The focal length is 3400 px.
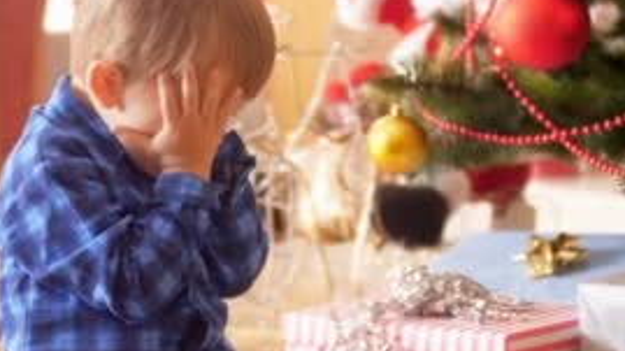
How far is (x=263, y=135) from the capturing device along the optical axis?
4606mm

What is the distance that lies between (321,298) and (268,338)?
1.74ft

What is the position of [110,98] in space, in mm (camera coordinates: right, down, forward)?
(-164, -62, 2752)

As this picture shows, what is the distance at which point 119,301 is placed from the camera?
2.68 m

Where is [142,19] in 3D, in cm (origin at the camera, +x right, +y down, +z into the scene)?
(-14, -12, 271)

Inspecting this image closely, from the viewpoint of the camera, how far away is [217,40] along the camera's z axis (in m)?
2.73

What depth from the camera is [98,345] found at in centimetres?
277

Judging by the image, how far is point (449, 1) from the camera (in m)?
4.40

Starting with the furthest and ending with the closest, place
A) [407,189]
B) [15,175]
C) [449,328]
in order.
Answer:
[407,189]
[449,328]
[15,175]

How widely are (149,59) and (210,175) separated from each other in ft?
0.45

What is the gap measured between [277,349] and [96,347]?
134 cm

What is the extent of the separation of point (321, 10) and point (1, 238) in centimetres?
478

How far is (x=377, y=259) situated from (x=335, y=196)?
1.17 feet

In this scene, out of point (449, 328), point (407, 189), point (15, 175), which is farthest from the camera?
point (407, 189)

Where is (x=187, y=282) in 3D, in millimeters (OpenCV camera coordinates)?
(-102, 87, 2758)

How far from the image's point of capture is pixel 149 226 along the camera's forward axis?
2.68m

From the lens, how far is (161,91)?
107 inches

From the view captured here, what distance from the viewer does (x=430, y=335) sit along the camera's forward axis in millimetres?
3350

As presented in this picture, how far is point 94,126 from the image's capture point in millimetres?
2783

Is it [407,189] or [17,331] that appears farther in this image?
[407,189]

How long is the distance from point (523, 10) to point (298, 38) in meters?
3.92

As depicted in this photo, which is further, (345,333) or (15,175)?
(345,333)
